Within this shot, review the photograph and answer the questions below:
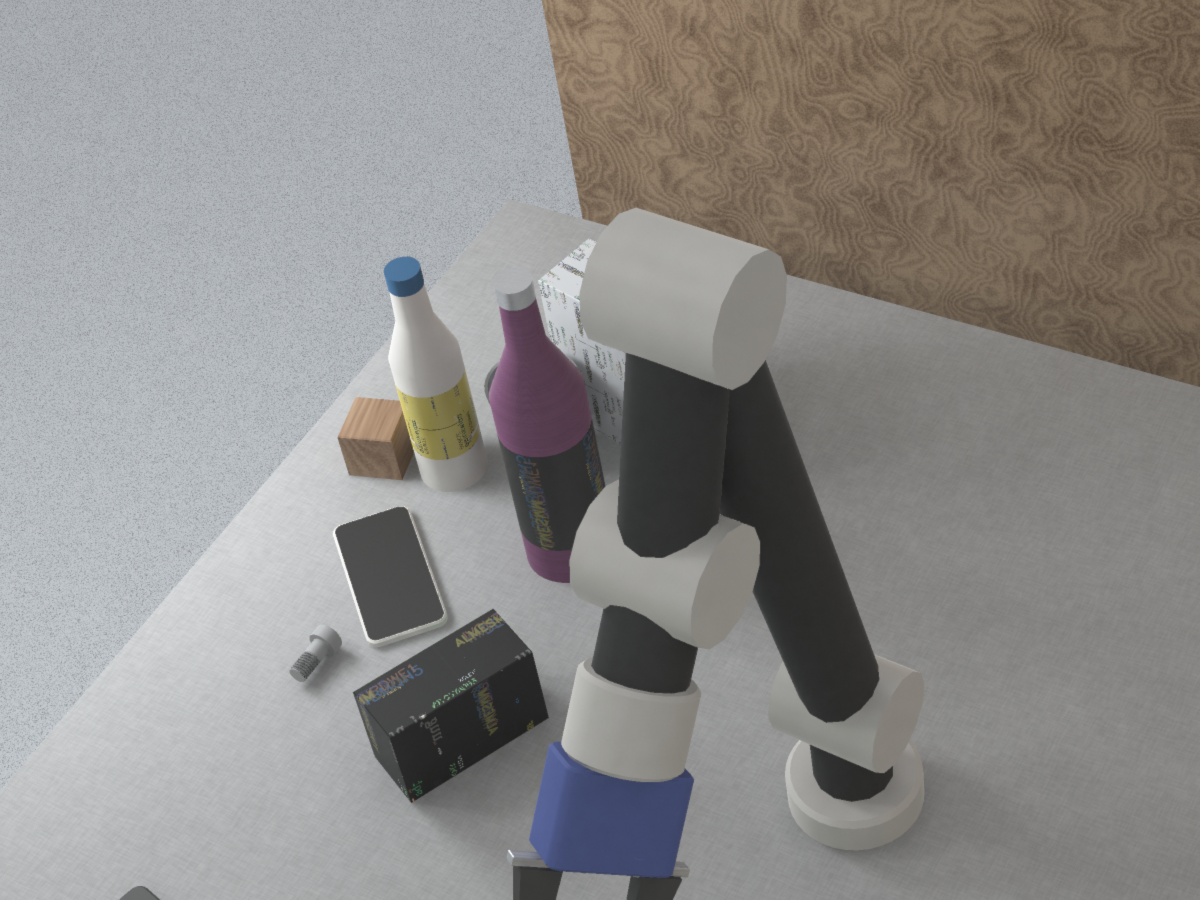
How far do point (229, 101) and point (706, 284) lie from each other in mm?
2494

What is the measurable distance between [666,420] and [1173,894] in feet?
2.04

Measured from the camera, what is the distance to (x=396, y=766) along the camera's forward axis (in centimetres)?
176.4

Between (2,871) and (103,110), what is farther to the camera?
(103,110)

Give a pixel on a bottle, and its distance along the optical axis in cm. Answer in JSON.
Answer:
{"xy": [432, 385], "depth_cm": 192.6}

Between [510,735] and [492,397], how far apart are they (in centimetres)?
26.3

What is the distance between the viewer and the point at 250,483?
2987 millimetres

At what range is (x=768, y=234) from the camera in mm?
2321

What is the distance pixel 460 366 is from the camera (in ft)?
6.37

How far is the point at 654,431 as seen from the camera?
4.172ft

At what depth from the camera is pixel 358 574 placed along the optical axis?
1.95 meters

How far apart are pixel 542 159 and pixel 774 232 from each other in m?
1.11

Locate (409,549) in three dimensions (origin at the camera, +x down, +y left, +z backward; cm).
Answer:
(8.4, 16.0, -196.4)

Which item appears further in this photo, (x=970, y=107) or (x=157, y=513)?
(x=157, y=513)

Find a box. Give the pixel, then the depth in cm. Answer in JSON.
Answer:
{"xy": [452, 704], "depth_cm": 175.0}

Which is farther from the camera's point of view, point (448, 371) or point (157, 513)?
point (157, 513)

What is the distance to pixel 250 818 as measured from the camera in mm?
1800

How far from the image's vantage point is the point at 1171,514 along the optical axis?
1886mm

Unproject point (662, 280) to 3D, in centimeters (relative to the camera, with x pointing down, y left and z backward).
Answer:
(-8.8, -3.3, -121.5)
